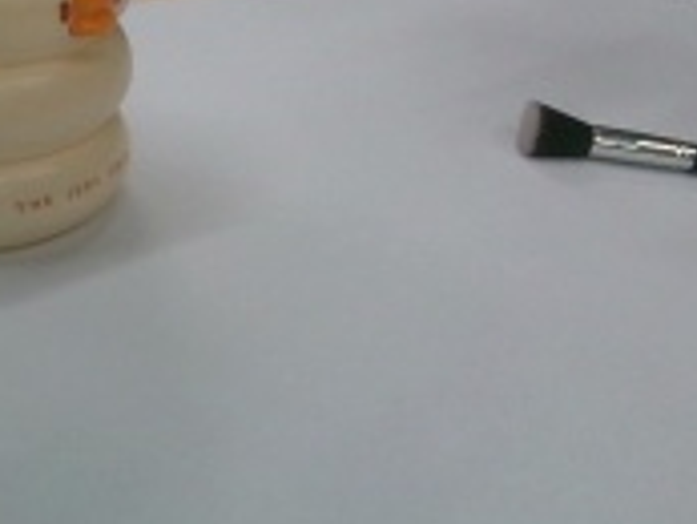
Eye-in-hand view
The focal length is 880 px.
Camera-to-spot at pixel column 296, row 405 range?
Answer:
24.7 centimeters
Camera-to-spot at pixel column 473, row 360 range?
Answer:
27.5 centimeters
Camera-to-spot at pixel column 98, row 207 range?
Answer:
29.5 centimeters
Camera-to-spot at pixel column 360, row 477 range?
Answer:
22.9 centimeters
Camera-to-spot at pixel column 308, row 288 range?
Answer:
29.1 centimeters
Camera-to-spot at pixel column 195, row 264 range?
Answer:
29.2 centimeters
